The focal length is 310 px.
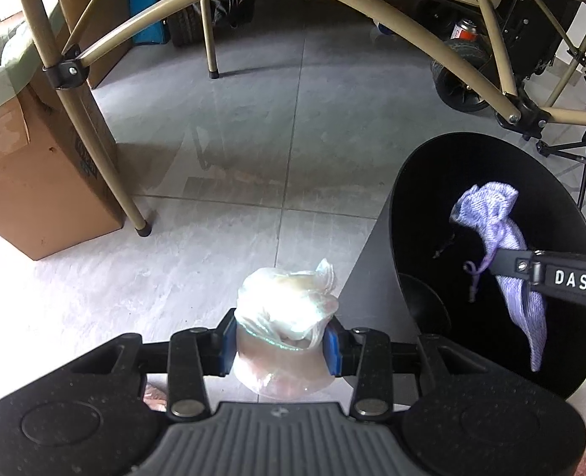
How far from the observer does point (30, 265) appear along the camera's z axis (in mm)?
424

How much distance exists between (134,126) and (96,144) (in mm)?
343

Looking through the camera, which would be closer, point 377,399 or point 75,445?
point 75,445

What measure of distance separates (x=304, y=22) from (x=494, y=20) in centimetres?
78.4

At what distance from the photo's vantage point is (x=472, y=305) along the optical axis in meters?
0.372

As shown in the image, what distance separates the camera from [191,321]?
1.353 feet

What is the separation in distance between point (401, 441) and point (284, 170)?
0.515 metres

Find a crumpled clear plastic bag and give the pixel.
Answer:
(287, 308)

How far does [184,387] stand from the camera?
65 millimetres

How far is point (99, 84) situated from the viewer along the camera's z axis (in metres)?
0.659

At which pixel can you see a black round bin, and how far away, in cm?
(422,194), 27.0 cm

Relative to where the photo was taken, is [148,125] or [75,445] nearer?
[75,445]

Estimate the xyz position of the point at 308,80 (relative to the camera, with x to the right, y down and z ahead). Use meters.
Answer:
(0.039, -0.368, 0.667)

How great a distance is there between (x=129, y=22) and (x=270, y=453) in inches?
10.26

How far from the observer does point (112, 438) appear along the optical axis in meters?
0.043

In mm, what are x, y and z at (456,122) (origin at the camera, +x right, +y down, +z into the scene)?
(390, -272, 638)

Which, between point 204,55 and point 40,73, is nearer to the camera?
point 40,73

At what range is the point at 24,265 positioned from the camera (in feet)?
1.388

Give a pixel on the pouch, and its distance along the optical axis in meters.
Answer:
[489, 207], 0.185 meters

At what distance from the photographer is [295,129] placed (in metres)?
0.586

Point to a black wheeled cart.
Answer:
(460, 80)
